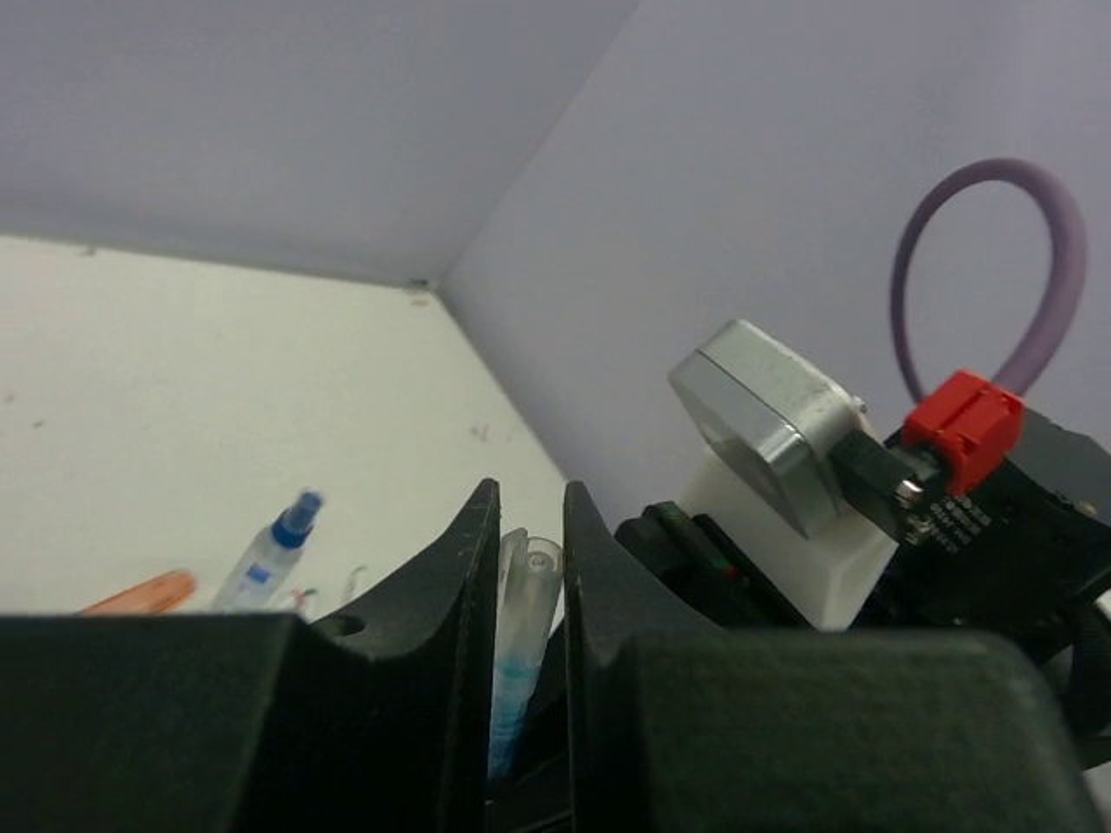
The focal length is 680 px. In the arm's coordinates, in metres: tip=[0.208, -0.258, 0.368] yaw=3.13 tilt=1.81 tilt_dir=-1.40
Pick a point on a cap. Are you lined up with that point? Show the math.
Cap: at (526, 599)
Going straight down, the gripper lands: below the image
Error right in the image ≈ 0.001 m
Error up in the image ≈ -0.017 m (measured parallel to the ground, though from here the point appears above the landing spot)
Image right, in the arm's axes = (cos(yaw), sin(yaw)) = (cos(3.13), sin(3.13)) = (-1.000, 0.012)
Image up, in the arm's axes = (-sin(yaw), cos(yaw)) = (-0.012, -1.000)
Move = error right · image right + error up · image up = 0.001 · (-1.000, 0.012) + (-0.017) · (-0.012, -1.000) = (-0.001, 0.017) m
New position = tip + move = (0.208, -0.258) + (-0.001, 0.017) = (0.207, -0.241) m
Distance to move = √((-0.001)² + 0.017²) = 0.017 m
Lined up (within 0.02 m)? 0.017 < 0.02, so yes
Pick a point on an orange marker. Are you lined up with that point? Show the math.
Orange marker: at (143, 594)
Going straight down, the gripper lands: below the image
Error right in the image ≈ -0.072 m
Error up in the image ≈ 0.198 m
Image right, in the arm's axes = (cos(yaw), sin(yaw)) = (cos(3.13), sin(3.13)) = (-1.000, 0.012)
Image up, in the arm's axes = (-sin(yaw), cos(yaw)) = (-0.012, -1.000)
Move = error right · image right + error up · image up = -0.072 · (-1.000, 0.012) + 0.198 · (-0.012, -1.000) = (0.070, -0.199) m
New position = tip + move = (0.208, -0.258) + (0.070, -0.199) = (0.278, -0.457) m
Distance to move = √(0.070² + (-0.199)²) = 0.211 m
Lined up (within 0.02 m)? 0.211 ≥ 0.02, so no
